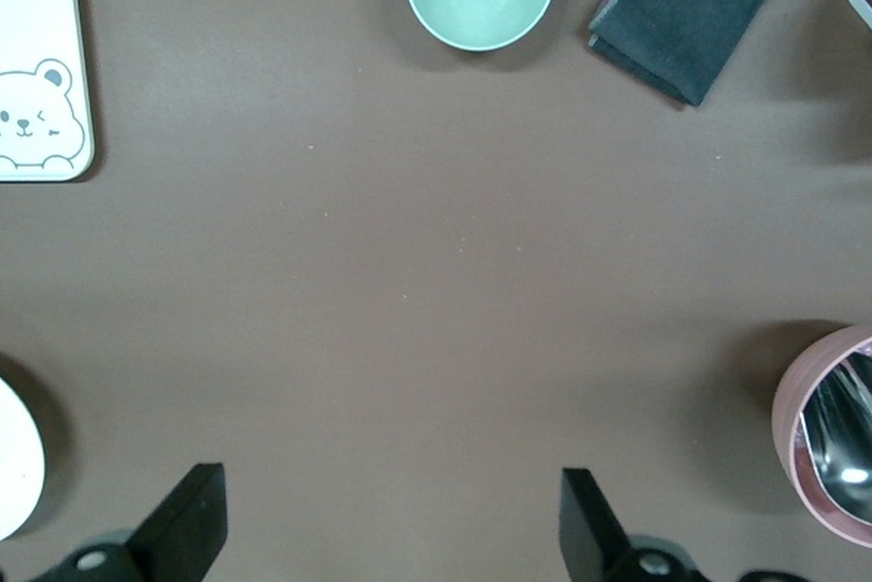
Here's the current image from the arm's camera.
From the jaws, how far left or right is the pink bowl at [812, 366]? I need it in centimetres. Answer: Right by 32.6 cm.
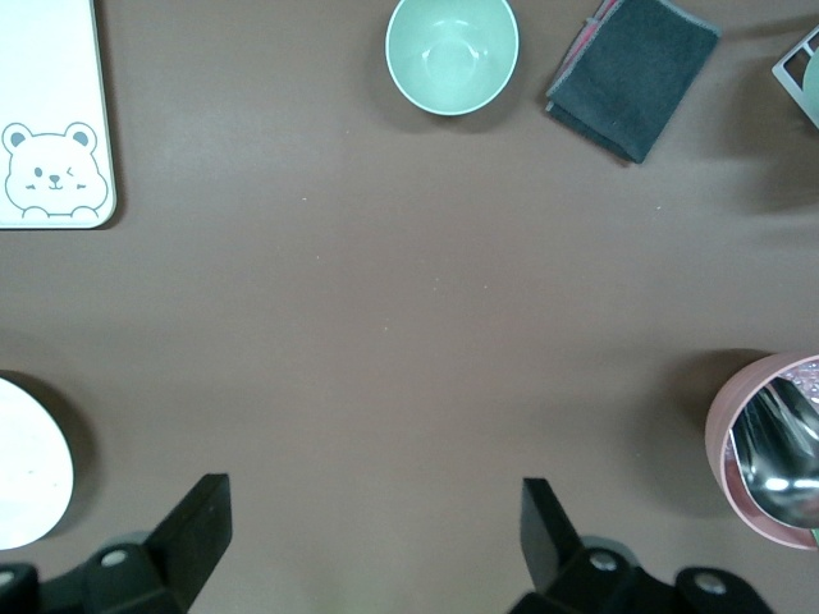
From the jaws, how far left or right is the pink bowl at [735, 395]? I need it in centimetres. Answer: Right by 32.2 cm.
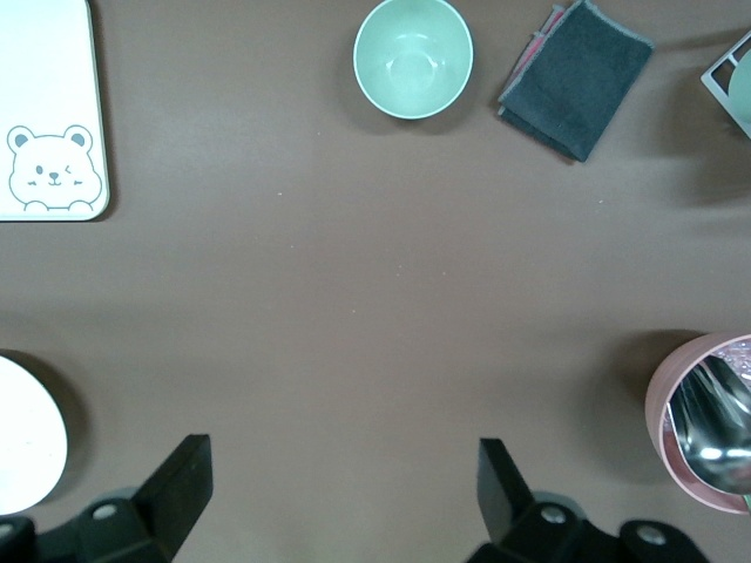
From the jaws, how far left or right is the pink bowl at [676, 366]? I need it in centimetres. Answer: Right by 32.6 cm.
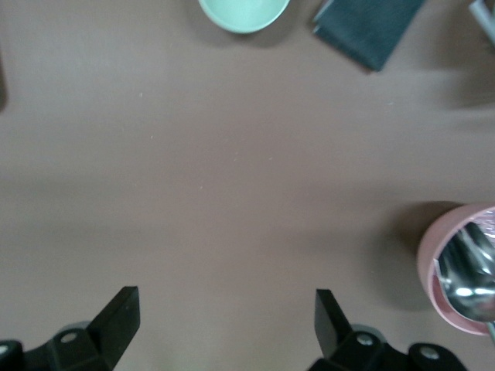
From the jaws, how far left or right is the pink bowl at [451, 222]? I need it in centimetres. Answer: Right by 29.3 cm.
